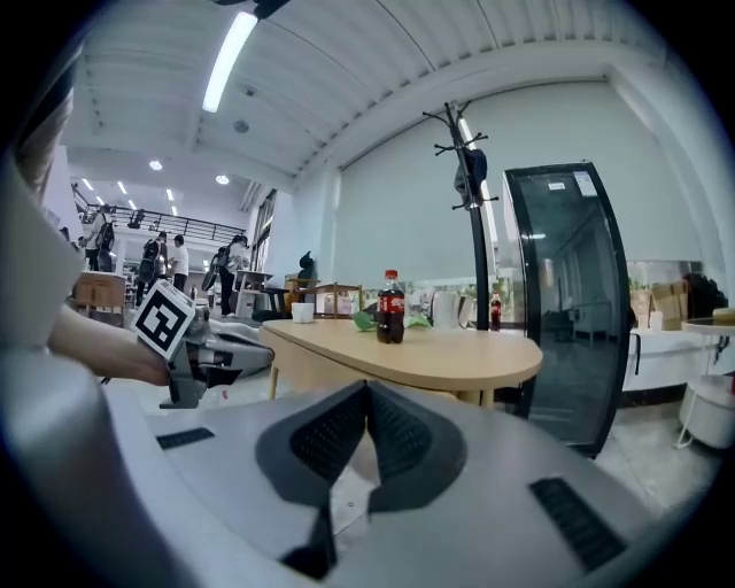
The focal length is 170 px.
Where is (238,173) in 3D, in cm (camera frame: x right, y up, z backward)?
(-219.3, 200.0, -209.8)

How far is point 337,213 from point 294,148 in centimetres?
140.5

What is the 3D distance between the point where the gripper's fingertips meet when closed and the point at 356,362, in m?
0.147

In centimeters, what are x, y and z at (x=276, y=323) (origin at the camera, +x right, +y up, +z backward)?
(-40.5, -12.2, -68.1)

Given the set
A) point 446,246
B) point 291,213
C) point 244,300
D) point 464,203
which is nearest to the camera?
point 464,203

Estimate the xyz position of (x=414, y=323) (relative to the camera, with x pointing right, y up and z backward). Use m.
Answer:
(0.157, -0.104, -0.614)

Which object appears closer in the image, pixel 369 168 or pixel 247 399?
pixel 247 399

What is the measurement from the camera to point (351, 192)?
6.761 feet

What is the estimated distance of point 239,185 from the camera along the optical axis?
5.525m

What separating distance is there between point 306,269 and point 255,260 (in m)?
5.217

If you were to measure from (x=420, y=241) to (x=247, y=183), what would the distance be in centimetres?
798.4

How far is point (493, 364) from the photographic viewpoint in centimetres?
19.8

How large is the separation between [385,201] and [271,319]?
170.0cm

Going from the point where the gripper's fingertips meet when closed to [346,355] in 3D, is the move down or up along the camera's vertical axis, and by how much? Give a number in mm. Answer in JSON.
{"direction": "down", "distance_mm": 43}

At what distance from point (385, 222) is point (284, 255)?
205.6 centimetres

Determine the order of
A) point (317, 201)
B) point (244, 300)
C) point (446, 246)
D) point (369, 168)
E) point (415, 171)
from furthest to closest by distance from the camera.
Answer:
point (244, 300)
point (317, 201)
point (369, 168)
point (415, 171)
point (446, 246)

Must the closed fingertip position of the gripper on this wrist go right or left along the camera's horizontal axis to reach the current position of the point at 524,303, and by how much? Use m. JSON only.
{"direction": "right", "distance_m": 0.536}

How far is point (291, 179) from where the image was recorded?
278.0 cm

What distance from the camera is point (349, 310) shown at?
1738 millimetres

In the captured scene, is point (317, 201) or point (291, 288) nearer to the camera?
point (291, 288)

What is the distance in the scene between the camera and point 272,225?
11.774ft

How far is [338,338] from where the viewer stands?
16.41 inches

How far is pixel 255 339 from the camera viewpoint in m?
1.081

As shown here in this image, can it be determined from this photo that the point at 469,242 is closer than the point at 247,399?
No

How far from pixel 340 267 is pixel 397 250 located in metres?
0.815

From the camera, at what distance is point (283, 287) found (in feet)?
9.115

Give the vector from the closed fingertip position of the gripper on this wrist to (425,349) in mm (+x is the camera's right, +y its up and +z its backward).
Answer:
(108, -49, -197)
